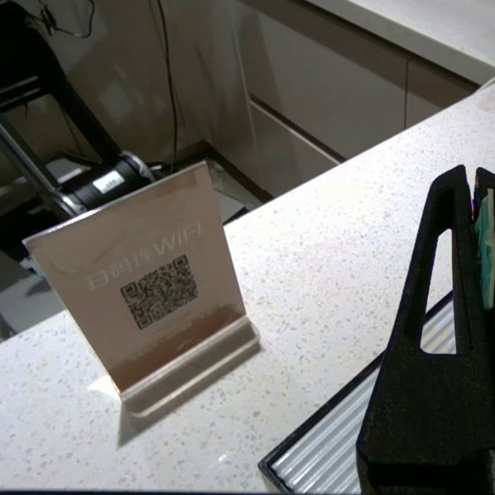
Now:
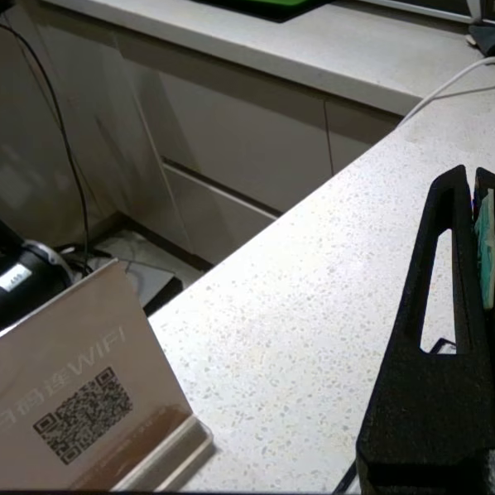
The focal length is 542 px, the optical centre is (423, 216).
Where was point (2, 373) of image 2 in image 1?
[104, 238]
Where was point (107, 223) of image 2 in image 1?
[192, 150]
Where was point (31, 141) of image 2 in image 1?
[138, 63]
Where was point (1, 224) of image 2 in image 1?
[104, 133]
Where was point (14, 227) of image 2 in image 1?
[114, 137]
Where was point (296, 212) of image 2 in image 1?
[363, 158]
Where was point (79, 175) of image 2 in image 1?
[174, 101]
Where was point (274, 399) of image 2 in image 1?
[317, 317]
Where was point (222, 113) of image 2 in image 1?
[311, 60]
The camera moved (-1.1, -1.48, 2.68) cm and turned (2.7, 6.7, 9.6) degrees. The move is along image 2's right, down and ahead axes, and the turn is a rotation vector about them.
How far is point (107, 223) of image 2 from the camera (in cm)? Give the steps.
In image 1: (192, 150)
Lens distortion: small
Without the rotation = (192, 150) rotated by (-2.7, -6.7, -9.6) degrees = (108, 220)
Parallax in y = 220 - 223 = -3 px, too small to triangulate
Estimated depth ~ 170.6 cm
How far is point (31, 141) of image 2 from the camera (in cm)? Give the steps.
In image 1: (138, 63)
Lens distortion: too large to triangulate
Estimated depth ~ 143.1 cm
